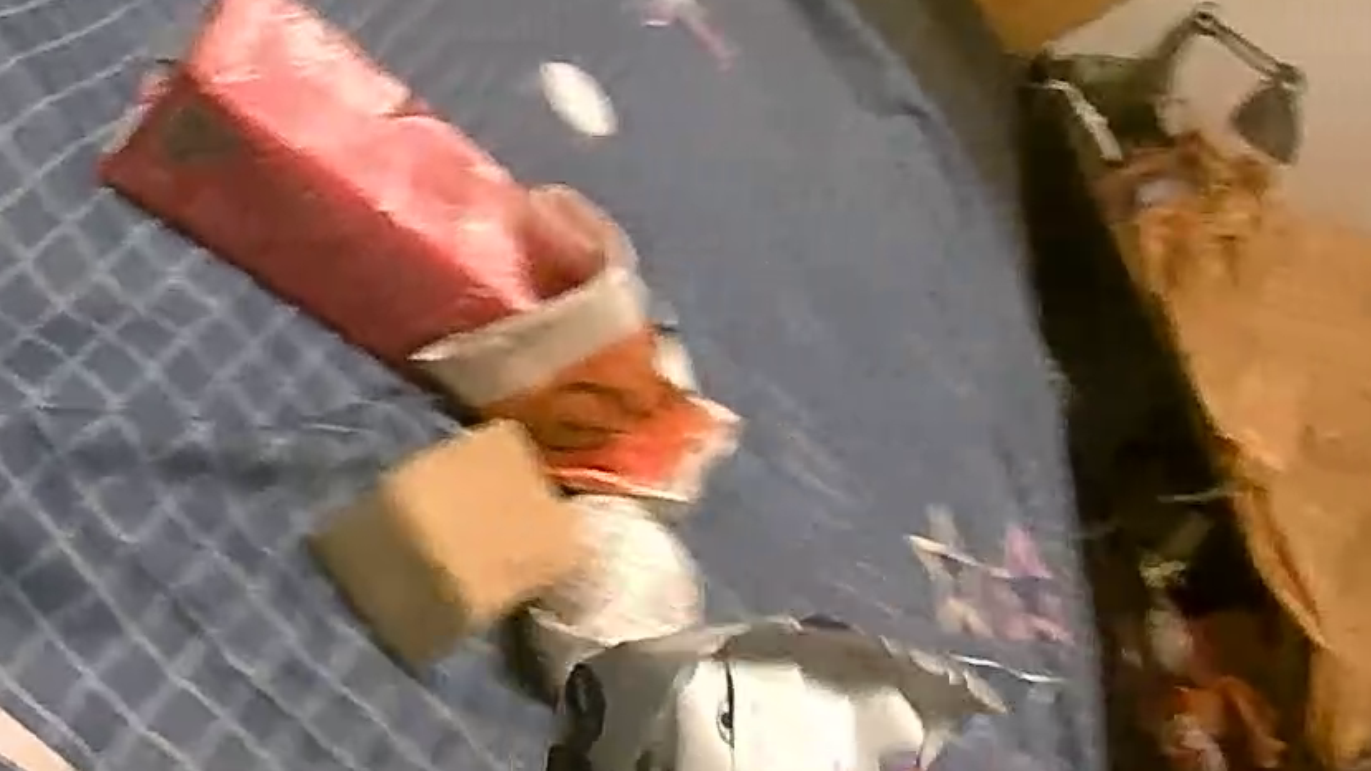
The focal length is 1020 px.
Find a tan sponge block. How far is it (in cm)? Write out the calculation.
Position in the image: (452, 535)
Opposite edges: (399, 464), (505, 618)
Span in the image = √((505 − 399)² + (618 − 464)²) = 187 px
True span ≈ 3.0 cm
Distance = focal length × true span / span in the image = 1020 × 3.0 / 187 = 16.4 cm
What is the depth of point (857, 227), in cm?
54.9
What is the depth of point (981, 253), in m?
0.743
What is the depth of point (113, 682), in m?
0.151
